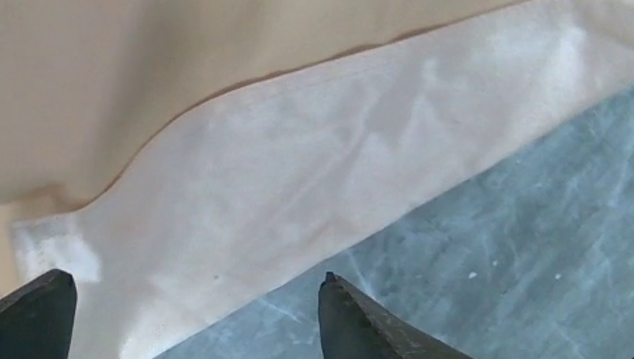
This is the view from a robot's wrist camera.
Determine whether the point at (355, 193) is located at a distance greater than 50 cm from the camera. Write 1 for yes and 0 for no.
0
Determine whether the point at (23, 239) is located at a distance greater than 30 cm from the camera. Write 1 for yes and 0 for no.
0
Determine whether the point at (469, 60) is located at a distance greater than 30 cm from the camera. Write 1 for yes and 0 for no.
0
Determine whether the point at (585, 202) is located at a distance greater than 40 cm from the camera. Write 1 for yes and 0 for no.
0
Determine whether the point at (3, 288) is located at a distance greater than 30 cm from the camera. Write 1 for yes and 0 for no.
0
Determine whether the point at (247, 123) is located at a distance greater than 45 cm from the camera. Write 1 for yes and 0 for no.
0
